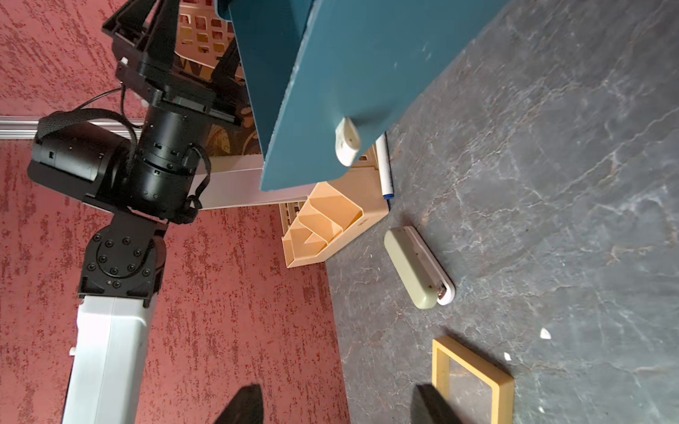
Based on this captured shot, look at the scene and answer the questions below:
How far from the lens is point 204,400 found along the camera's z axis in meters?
0.626

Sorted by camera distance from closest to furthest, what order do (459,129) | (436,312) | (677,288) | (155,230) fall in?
(677,288), (155,230), (459,129), (436,312)

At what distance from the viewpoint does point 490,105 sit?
0.289m

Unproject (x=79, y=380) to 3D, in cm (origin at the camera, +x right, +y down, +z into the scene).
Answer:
(-23.3, 14.1, 25.9)

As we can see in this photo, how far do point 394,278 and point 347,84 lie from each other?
365 millimetres

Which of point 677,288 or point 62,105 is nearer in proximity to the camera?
point 677,288

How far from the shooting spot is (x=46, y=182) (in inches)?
10.74

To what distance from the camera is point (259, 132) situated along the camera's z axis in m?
0.246

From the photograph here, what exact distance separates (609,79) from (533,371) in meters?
0.216

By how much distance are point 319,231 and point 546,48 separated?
0.415 metres

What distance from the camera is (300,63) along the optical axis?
112 millimetres

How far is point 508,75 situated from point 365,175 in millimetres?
219

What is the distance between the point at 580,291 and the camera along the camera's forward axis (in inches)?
8.95

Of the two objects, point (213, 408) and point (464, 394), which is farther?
point (213, 408)

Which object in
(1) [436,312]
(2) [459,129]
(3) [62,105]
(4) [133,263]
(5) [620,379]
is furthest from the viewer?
(3) [62,105]

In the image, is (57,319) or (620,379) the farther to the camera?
(57,319)

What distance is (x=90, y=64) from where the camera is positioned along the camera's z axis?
0.545m

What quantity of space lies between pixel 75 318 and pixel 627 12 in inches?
33.96

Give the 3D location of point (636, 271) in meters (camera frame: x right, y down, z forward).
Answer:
(0.188, 0.035, 0.197)

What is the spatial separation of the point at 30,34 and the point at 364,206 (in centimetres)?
56.8

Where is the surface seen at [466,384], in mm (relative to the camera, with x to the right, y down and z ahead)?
(142, 180, 337)

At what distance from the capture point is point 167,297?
0.653 metres

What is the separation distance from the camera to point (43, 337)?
561 millimetres
